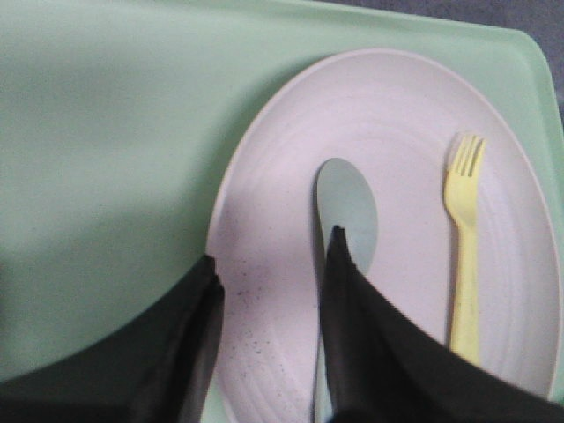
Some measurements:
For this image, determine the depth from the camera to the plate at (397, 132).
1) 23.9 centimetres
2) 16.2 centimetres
1)
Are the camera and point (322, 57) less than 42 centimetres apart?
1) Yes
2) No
1)
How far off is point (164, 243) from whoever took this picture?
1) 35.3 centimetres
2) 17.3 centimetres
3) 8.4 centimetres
2)
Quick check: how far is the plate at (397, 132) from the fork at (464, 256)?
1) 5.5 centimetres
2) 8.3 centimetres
2)
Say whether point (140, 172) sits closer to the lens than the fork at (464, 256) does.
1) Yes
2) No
1)
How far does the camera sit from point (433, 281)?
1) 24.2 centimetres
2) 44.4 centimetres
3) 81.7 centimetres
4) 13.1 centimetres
1)
